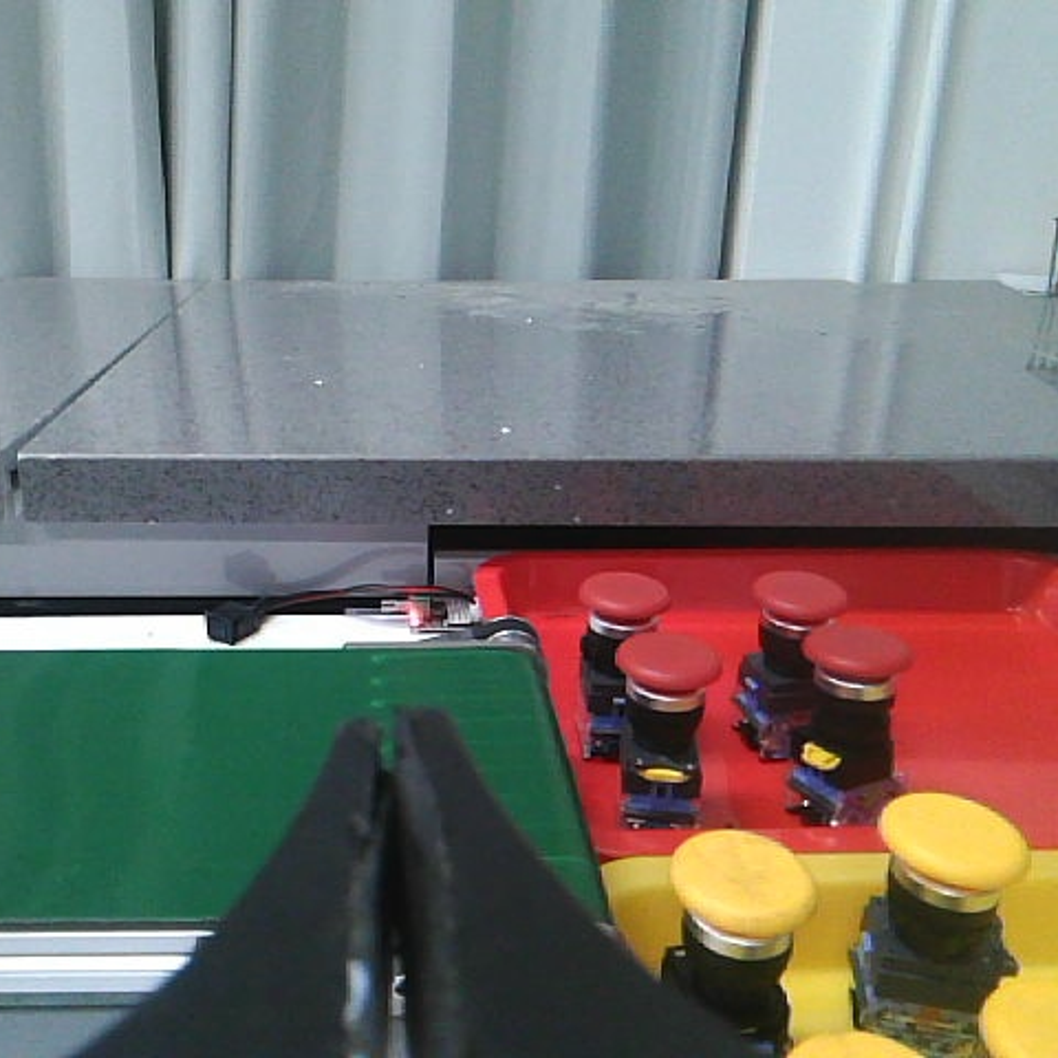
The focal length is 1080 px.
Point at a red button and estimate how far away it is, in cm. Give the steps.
Pixel: (668, 662)
Endpoints: (618, 663), (719, 663)
Span in pixels = 719 − 618 = 101 px
Physical span ≈ 3.7 cm
Distance = focal length × physical span ÷ span in pixels = 1080 × 3.7 ÷ 101 = 39.6 cm
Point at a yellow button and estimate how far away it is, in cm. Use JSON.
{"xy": [737, 880], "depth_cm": 28.5}
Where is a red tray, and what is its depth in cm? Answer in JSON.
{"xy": [992, 728], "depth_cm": 49.7}
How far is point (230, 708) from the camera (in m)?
0.385
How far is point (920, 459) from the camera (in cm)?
56.6
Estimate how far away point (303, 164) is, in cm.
114.8
